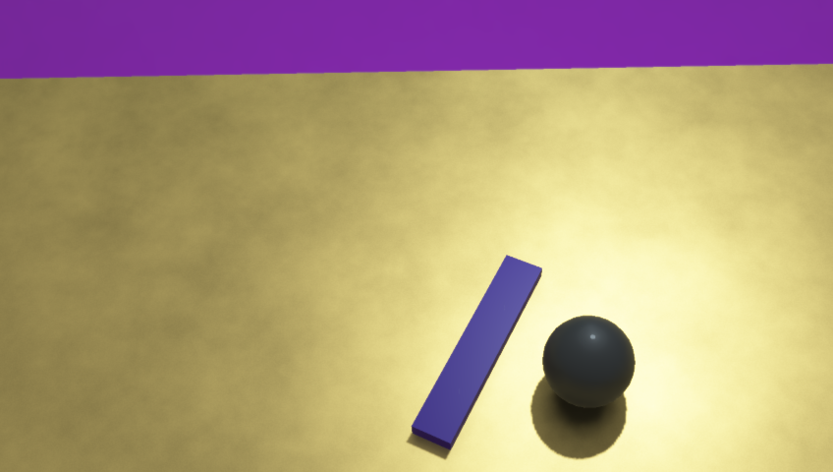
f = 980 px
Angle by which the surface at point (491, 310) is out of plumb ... 90°
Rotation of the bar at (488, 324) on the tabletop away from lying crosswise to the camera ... 63°
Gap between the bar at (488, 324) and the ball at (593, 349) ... 3.2 centimeters
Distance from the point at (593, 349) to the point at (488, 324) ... 8.9 centimeters
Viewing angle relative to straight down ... 38°
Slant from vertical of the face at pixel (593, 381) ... 35°
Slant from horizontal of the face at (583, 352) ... 23°
